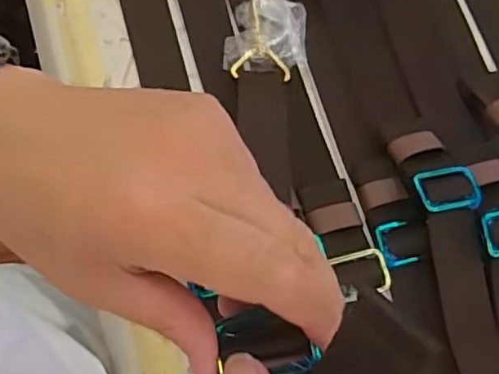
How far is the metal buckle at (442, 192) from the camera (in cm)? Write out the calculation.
Endpoints: (414, 189), (480, 189)
Real span ≈ 4.5 cm
Span in the image = 480 − 414 = 66 px
Focal length ≈ 600 px
Distance = focal length × real span / span in the image = 600 × 4.5 / 66 = 40.9 cm
